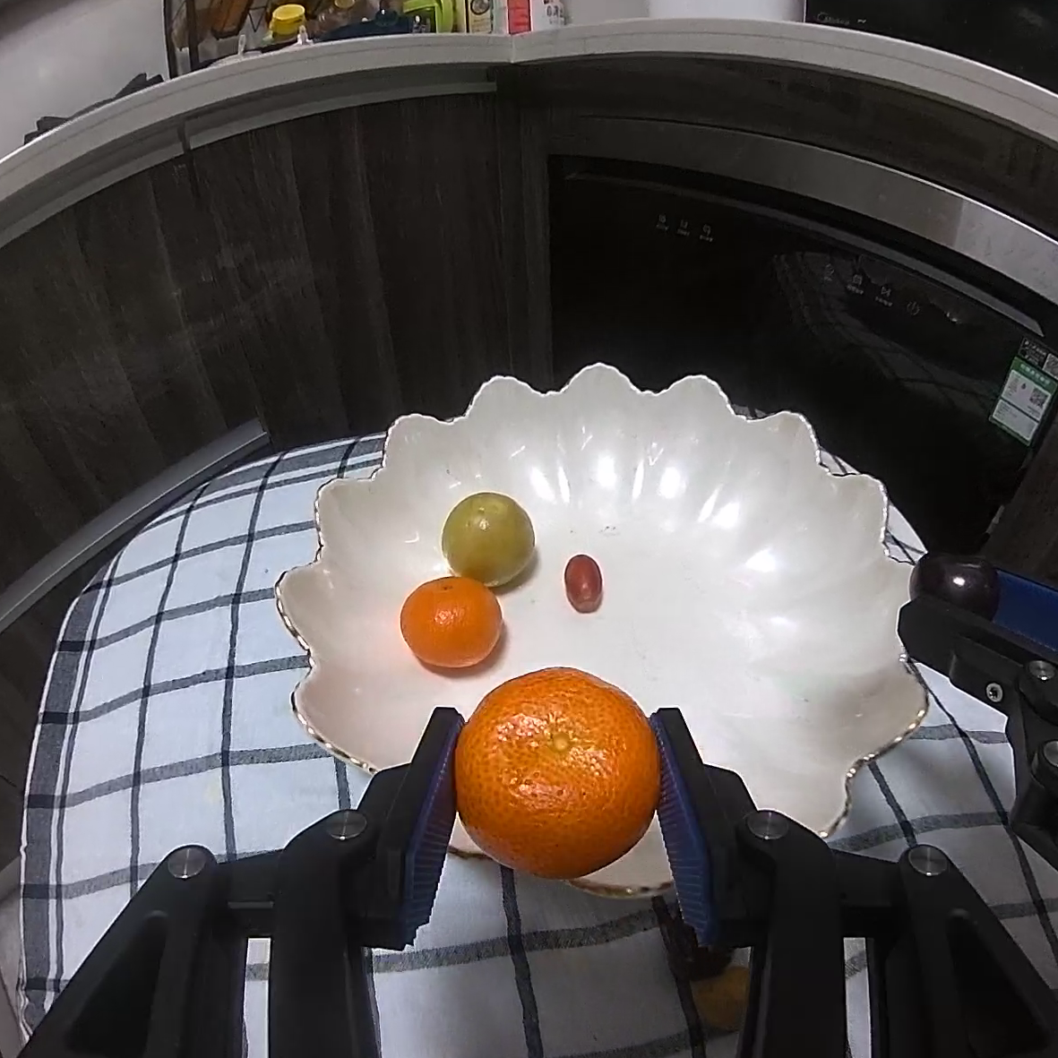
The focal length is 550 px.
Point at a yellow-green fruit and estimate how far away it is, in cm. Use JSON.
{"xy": [489, 541], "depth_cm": 26.5}
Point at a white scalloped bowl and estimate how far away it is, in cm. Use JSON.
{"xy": [752, 593], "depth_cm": 28.4}
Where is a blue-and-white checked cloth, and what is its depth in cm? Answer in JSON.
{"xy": [534, 1010], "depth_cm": 16.3}
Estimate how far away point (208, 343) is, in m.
0.432
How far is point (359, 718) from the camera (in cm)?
20.1
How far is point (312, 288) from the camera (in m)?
0.479
